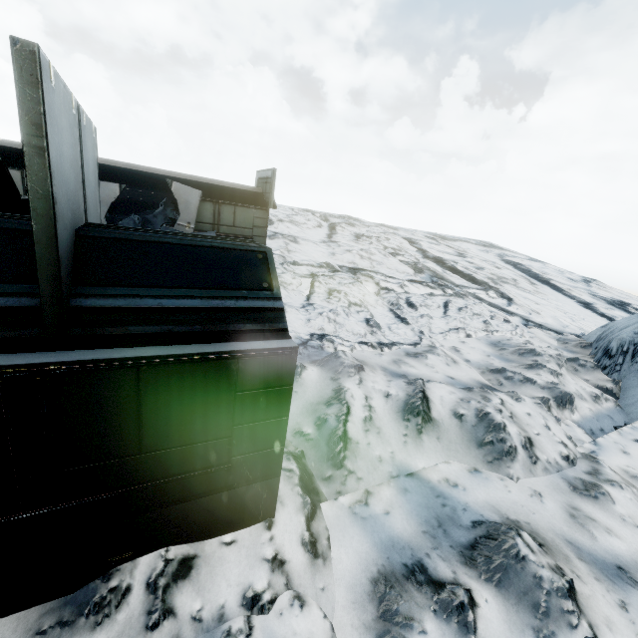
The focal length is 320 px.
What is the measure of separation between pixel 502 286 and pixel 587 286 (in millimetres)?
15782

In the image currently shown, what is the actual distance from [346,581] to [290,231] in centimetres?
2123

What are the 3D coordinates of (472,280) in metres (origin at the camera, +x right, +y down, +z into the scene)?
(10.63, -2.67, 22.16)

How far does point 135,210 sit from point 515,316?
2059cm

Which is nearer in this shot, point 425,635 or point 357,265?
point 425,635

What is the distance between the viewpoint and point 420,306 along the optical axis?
48.4ft

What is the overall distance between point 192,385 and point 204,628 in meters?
2.64

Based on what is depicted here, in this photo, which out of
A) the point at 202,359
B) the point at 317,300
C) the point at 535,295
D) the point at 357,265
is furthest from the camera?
the point at 535,295

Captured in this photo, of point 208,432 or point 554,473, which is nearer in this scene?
point 208,432

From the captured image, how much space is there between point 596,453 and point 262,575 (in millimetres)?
8246

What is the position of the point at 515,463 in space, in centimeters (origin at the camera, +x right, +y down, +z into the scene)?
(412, 302, 668)

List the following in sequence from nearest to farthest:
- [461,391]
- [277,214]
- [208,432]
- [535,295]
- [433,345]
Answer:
[208,432] → [461,391] → [433,345] → [535,295] → [277,214]

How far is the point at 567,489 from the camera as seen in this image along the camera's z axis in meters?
6.33

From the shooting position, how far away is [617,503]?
606 cm

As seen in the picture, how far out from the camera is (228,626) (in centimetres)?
344

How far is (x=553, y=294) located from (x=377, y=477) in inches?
1023

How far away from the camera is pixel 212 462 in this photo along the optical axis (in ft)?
11.9

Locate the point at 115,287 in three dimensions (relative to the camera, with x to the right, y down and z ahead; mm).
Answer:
(-2058, -317, 3221)

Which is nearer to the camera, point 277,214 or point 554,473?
point 554,473

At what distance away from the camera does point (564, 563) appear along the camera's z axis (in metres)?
4.65

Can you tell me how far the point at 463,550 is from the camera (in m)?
4.61

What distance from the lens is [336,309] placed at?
12.3 m

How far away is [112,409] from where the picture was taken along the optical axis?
292 centimetres
